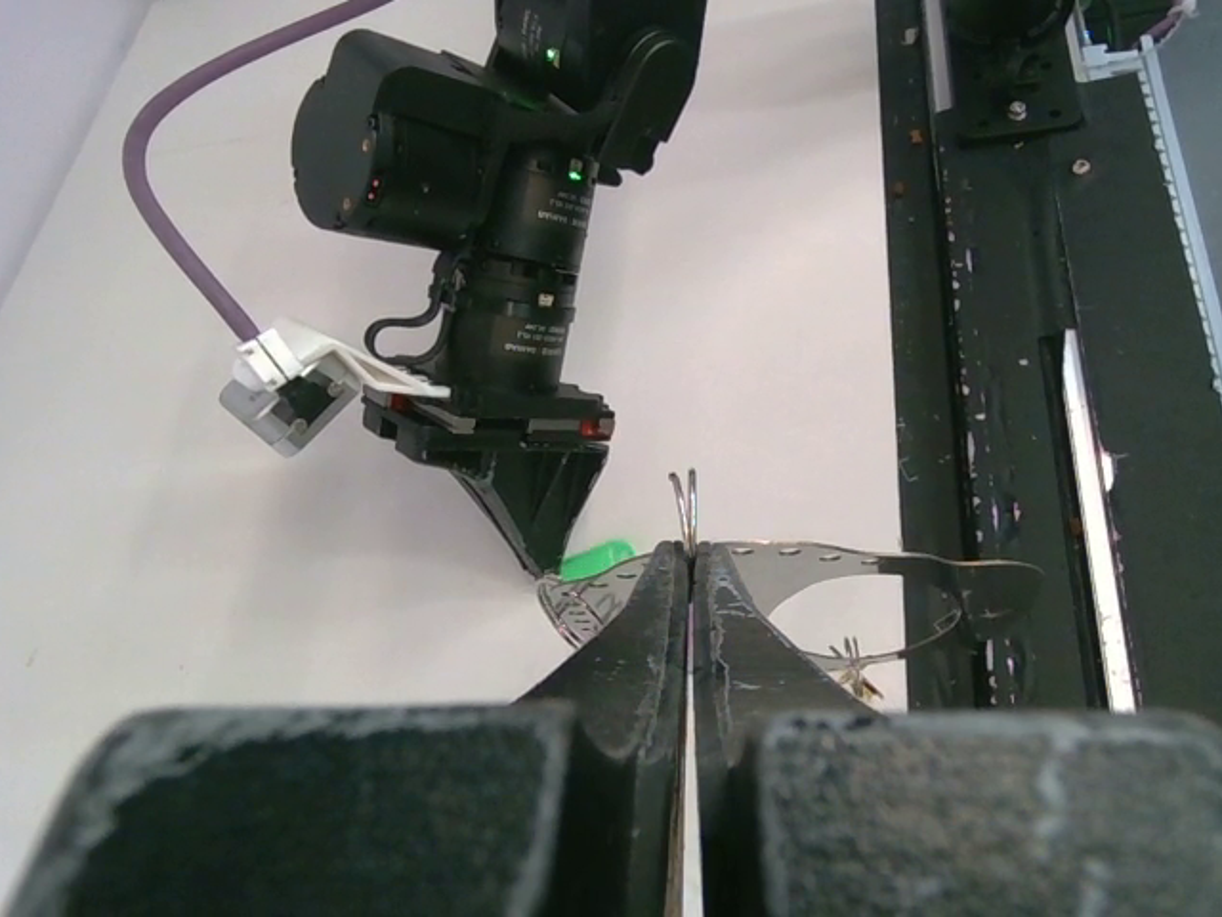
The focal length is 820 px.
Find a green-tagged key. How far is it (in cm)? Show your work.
Location: (592, 562)
Edge pixels: (559, 575), (630, 547)
Size in pixels = √((630 - 559)² + (575 - 547)²) = 76 px
Physical size ≈ 4.0 cm
Distance = focal length × physical size / size in pixels = 820 × 4.0 / 76 = 43.2 cm
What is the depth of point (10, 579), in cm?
52.8
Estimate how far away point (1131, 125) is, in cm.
46.9
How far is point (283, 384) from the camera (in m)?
0.299
